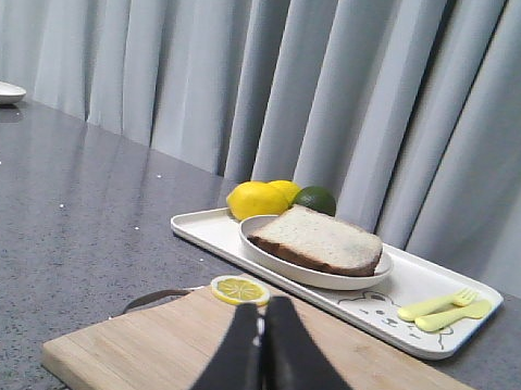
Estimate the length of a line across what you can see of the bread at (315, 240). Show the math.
Physical size: about 13.7 cm
Opposite edges: (267, 224), (376, 262)
Size in pixels = sqrt((376 - 267)^2 + (262 - 224)^2) = 115 px
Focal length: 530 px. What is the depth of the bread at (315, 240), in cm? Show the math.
Distance = focal length * physical size / size in pixels = 530 * 13.7 / 115 = 63.1 cm
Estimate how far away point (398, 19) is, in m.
0.80
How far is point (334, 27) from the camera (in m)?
0.85
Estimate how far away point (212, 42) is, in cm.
102.4
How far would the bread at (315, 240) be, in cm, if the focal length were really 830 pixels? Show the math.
Distance = focal length * physical size / size in pixels = 830 * 13.7 / 115 = 98.9 cm
